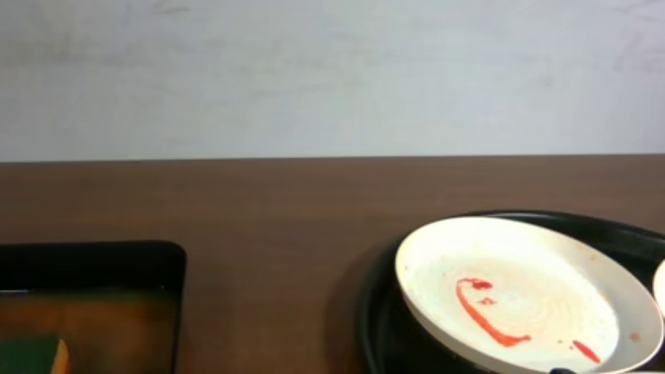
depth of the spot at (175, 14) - 535 mm.
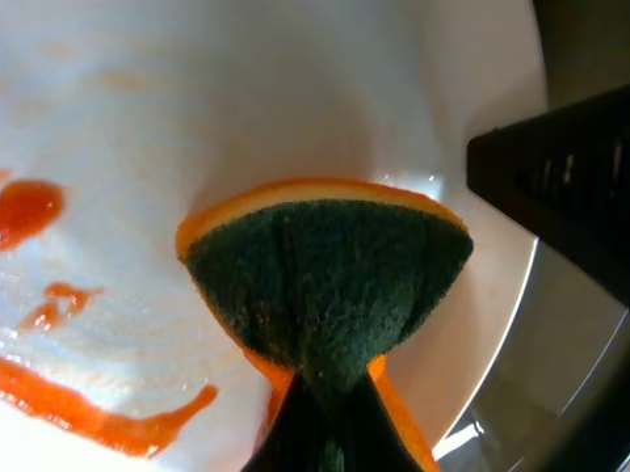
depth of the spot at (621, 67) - 136 mm.
